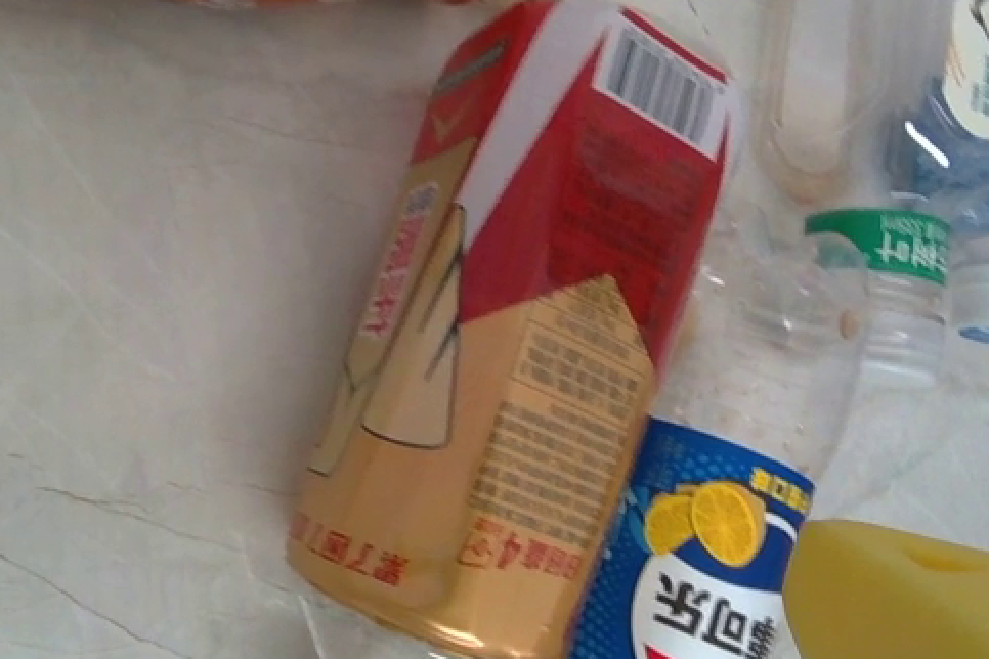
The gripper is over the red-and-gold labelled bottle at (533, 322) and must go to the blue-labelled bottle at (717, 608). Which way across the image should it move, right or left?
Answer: right
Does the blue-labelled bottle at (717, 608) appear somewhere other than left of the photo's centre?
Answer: yes
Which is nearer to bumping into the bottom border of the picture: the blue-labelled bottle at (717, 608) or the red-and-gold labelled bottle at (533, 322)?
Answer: the blue-labelled bottle
